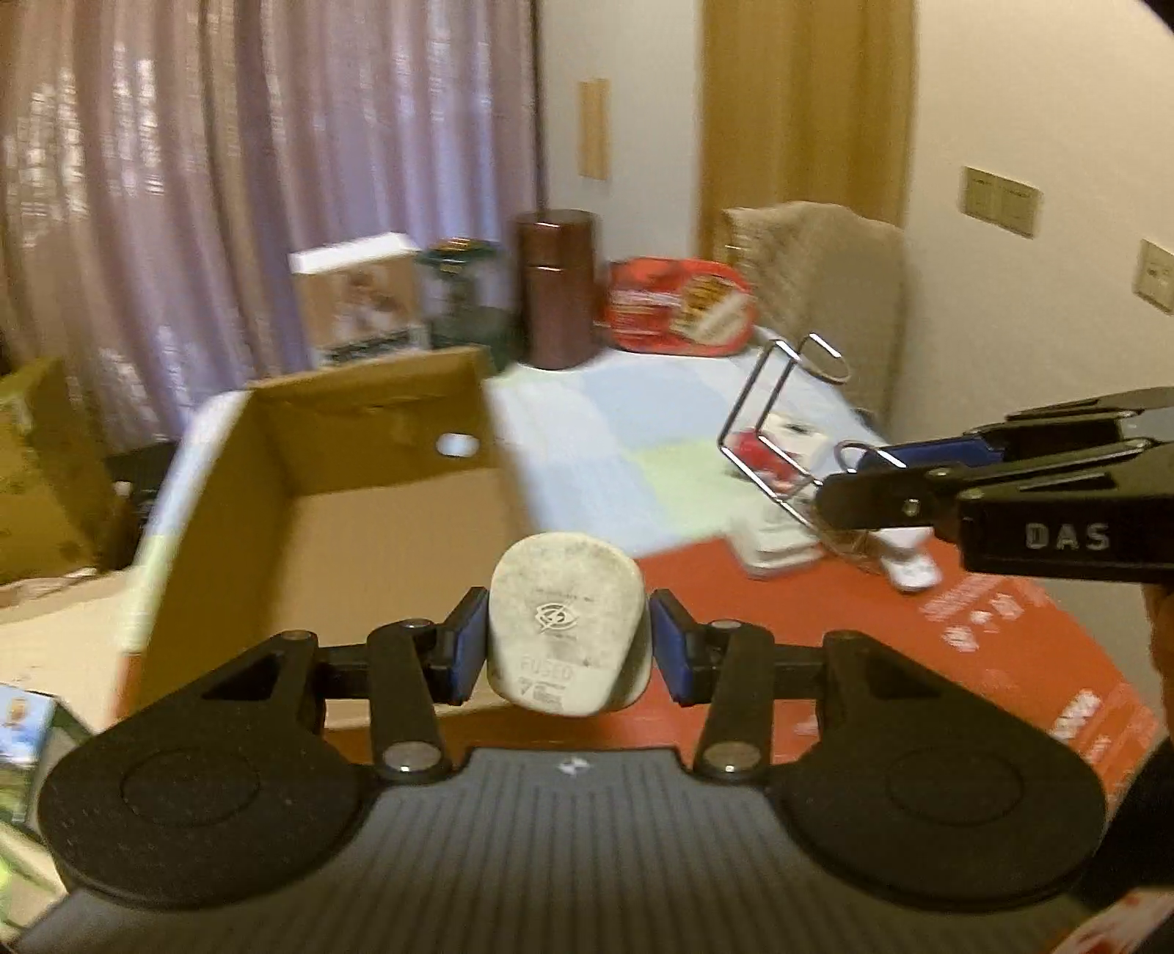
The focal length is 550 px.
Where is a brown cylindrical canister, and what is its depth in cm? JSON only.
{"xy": [556, 240], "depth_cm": 61.6}
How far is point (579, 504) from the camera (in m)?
0.489
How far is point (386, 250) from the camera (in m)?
0.557
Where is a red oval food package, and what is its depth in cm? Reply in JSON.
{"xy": [666, 306], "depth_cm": 70.7}
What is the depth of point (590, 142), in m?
1.003
